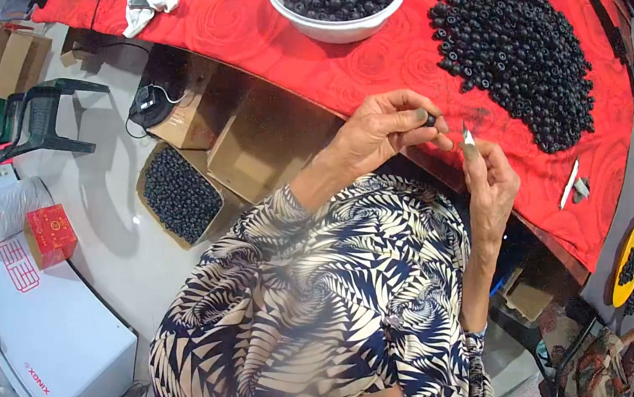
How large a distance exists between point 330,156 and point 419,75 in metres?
0.17

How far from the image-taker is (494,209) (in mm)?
227

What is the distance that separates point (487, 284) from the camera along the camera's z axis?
0.28 meters

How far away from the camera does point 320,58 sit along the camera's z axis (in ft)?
1.02

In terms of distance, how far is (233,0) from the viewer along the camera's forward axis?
304 millimetres

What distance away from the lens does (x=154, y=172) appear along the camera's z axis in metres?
0.68

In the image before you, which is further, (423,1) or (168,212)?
(168,212)

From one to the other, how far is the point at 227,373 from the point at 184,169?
65.9 cm

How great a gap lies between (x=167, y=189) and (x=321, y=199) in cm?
58.0

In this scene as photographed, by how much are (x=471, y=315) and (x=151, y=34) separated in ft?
2.29

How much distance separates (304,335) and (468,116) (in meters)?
0.33

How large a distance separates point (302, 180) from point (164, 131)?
0.56m

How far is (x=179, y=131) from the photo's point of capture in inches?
25.10

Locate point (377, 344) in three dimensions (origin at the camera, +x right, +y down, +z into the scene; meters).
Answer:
(0.051, 0.117, 0.181)

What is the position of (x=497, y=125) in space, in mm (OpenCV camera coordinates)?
(255, -106, 287)

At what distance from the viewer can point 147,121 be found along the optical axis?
0.63 m

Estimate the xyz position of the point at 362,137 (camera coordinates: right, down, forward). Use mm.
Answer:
(46, -62, 254)

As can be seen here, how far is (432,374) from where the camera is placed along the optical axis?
171mm

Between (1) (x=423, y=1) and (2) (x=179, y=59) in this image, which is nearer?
(1) (x=423, y=1)

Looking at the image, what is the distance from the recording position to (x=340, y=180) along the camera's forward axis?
30.0 cm
